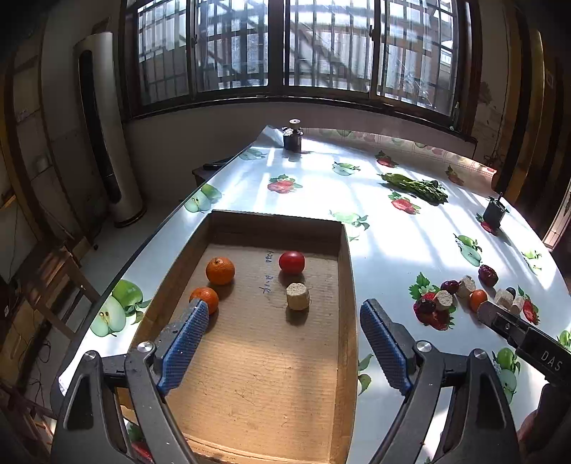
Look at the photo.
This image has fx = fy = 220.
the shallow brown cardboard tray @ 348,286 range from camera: 234 mm
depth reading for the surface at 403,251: 312 mm
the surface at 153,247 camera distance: 283 mm
